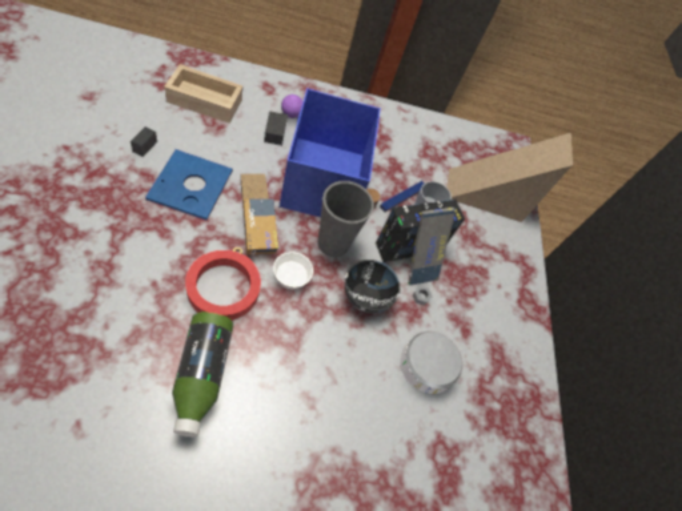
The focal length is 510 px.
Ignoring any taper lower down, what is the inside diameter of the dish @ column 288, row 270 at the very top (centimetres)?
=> 5.6
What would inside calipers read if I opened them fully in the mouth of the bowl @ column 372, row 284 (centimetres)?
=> 8.0
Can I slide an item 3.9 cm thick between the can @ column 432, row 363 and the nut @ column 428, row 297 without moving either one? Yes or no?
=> Yes.
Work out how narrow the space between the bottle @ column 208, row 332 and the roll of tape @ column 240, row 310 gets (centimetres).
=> 1.4
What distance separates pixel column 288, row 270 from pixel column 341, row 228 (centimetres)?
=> 11.3
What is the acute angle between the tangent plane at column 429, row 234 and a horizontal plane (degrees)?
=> 66
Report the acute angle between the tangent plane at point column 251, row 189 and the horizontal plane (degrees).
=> 0
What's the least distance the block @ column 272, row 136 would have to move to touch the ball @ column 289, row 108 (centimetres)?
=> 0.8
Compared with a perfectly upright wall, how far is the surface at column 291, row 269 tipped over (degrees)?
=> 88
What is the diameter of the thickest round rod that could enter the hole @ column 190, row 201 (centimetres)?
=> 2.3
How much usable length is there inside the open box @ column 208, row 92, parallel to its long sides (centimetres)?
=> 10.2
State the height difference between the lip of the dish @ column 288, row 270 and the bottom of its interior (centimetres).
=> 1.7
